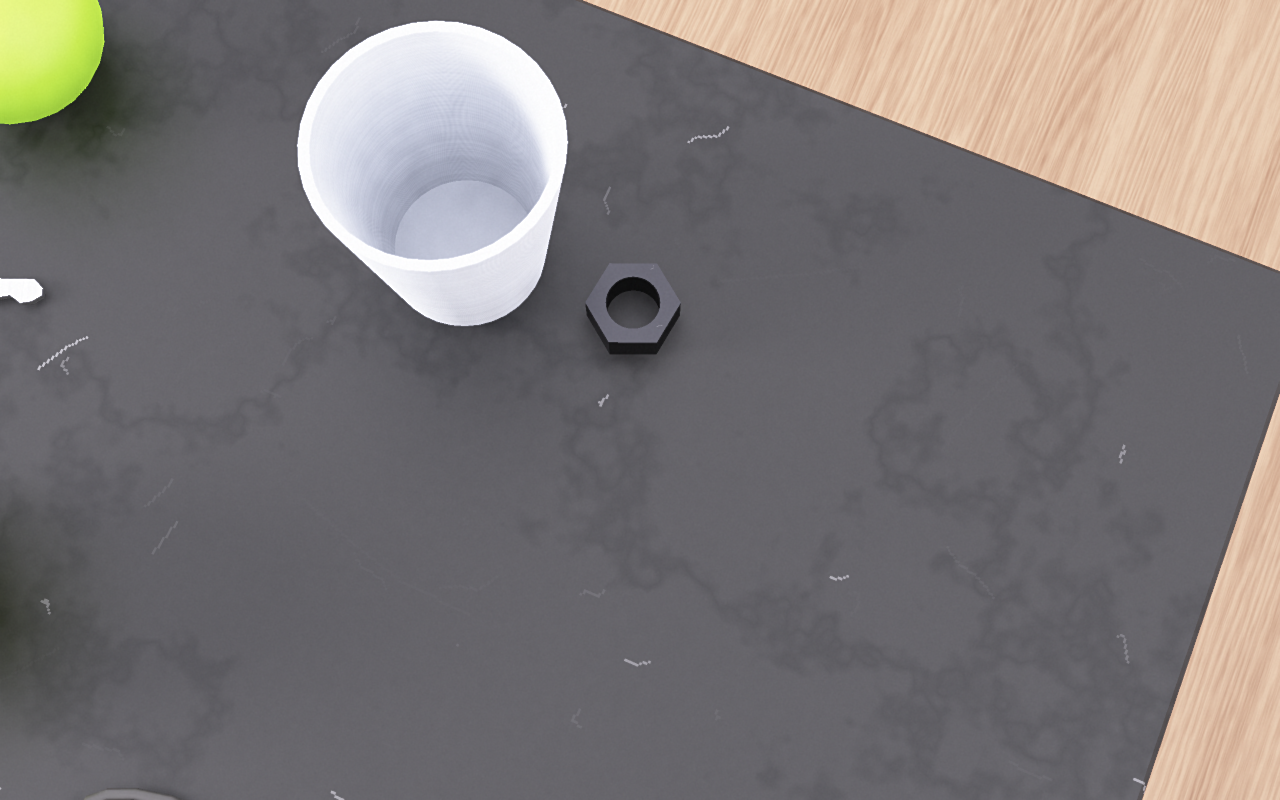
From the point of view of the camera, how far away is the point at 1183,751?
1.20 meters

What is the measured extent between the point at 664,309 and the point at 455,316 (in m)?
0.06

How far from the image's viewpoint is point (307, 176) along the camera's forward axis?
422mm

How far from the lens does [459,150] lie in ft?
1.61

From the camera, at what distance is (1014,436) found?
49.0cm

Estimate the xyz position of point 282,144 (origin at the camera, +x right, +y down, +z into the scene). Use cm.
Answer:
(-11.7, -8.4, 51.5)

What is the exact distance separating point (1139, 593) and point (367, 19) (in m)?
0.31

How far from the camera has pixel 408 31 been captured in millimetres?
433

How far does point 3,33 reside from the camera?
0.47 metres

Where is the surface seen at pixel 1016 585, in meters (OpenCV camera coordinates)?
(0.114, 0.056, 0.478)

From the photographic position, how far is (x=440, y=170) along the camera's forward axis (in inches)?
19.66

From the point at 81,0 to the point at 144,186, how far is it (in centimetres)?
6.1

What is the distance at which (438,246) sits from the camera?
502 millimetres

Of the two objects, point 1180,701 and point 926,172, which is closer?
point 926,172

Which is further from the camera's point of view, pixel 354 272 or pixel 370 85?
pixel 354 272

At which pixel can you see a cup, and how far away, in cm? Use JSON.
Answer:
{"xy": [438, 166], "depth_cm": 49.7}

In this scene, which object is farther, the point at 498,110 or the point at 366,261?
the point at 498,110

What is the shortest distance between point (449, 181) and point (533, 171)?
0.144 ft
